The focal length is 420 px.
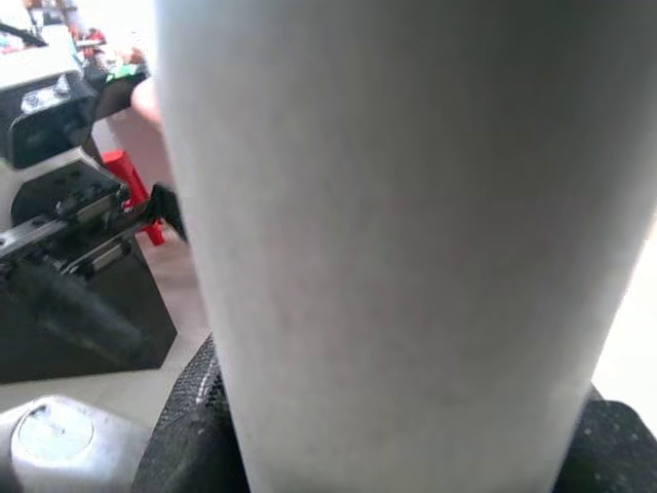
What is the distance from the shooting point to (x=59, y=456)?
11.78 inches

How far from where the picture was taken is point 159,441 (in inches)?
2.41

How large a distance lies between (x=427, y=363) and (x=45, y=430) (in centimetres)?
36.0

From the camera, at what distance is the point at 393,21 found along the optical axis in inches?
1.72

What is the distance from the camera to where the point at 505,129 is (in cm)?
4.5

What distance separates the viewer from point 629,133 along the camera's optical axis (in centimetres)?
4.7

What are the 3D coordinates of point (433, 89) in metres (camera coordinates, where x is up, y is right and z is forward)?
(0.016, 0.011, 0.045)

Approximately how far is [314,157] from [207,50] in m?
0.018

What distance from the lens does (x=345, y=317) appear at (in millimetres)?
53

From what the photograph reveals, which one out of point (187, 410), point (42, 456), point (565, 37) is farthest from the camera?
point (42, 456)

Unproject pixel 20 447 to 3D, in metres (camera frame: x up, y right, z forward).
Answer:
(-0.145, -0.215, 0.293)

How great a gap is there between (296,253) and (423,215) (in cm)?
1.6

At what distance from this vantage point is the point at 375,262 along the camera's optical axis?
5.0 cm

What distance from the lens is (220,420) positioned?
63 millimetres

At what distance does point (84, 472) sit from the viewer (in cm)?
30.1

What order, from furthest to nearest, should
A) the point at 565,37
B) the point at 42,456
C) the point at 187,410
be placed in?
1. the point at 42,456
2. the point at 187,410
3. the point at 565,37

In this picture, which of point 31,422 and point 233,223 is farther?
point 31,422

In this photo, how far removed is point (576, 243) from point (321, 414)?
40mm

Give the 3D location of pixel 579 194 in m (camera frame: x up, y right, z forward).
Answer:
(0.005, 0.029, 0.048)

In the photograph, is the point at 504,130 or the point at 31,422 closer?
the point at 504,130

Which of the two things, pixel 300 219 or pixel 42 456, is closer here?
pixel 300 219
